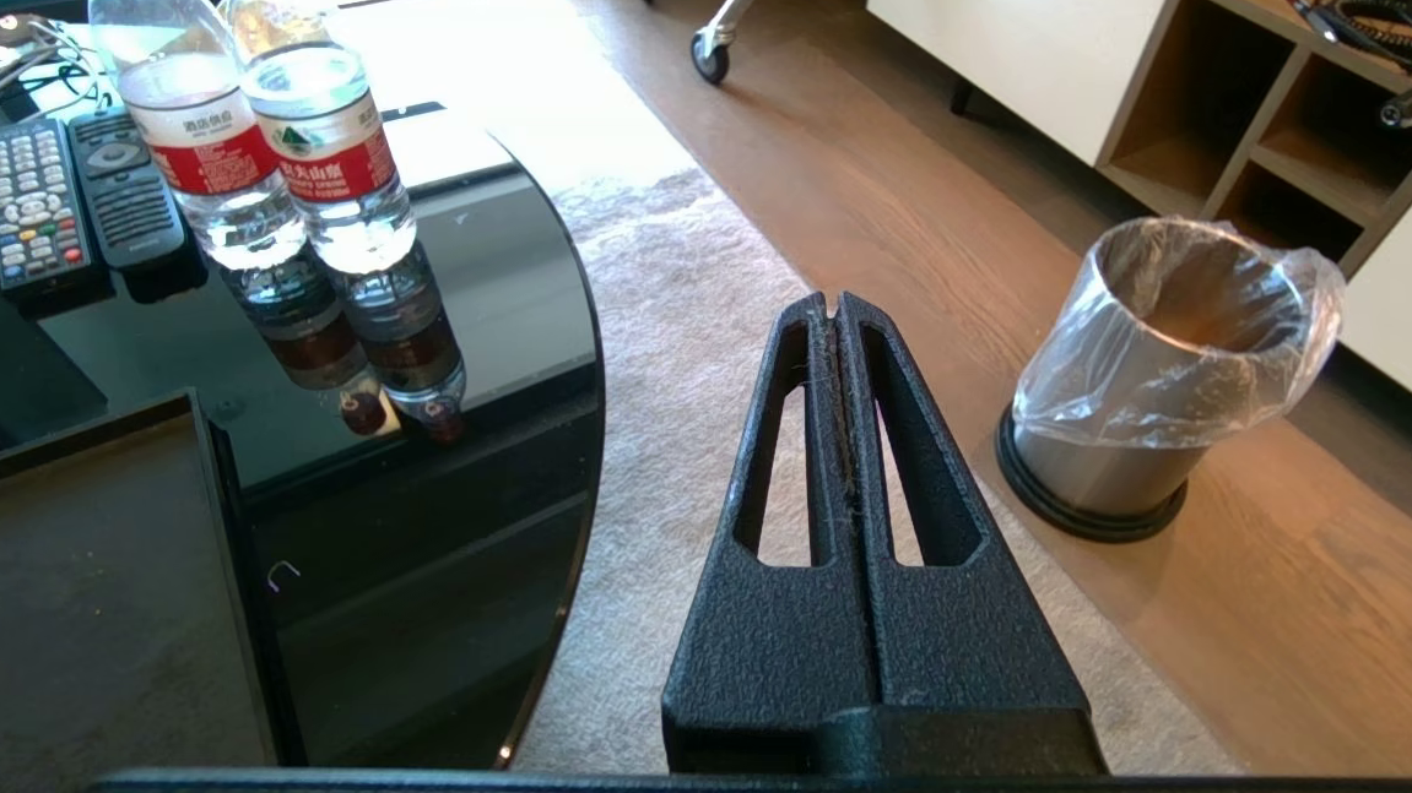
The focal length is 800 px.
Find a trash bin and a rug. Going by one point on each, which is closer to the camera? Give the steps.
Trash bin: at (1206, 384), depth ≈ 70.0 cm
Rug: at (693, 280), depth ≈ 116.9 cm
Depths: 70.0 < 116.9
Answer: trash bin
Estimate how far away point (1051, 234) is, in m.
1.295
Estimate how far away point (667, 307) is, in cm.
113.1
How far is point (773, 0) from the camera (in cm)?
181.6
